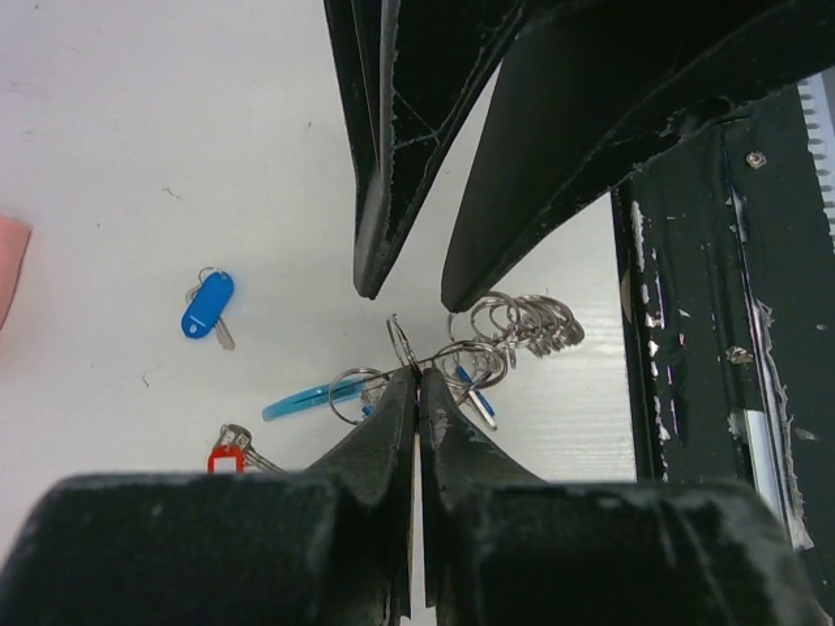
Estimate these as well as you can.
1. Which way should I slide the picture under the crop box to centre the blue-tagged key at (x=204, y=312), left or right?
right
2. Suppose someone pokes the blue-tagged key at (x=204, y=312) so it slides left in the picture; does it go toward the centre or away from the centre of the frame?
away from the centre
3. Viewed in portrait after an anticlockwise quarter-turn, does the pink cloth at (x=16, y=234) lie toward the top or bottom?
bottom
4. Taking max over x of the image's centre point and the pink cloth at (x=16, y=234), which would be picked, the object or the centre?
the centre
